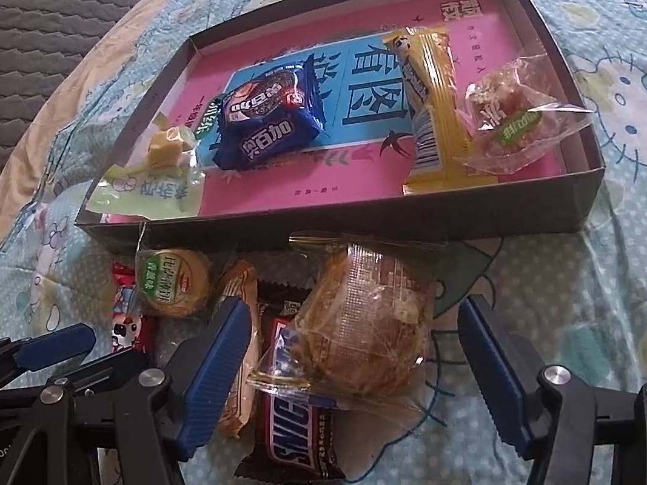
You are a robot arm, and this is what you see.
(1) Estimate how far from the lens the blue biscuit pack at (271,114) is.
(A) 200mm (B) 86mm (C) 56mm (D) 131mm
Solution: A
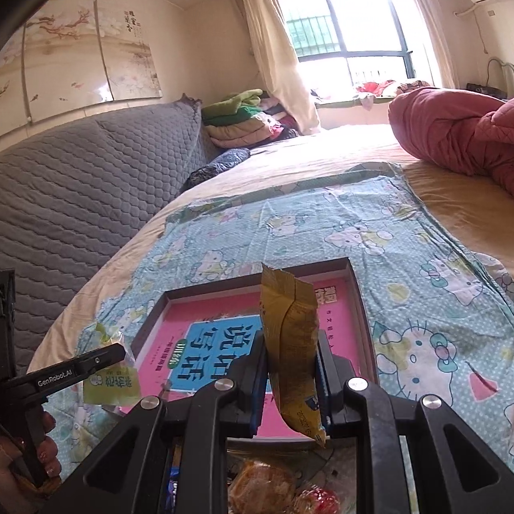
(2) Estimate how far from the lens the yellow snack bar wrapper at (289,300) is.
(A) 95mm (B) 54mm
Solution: A
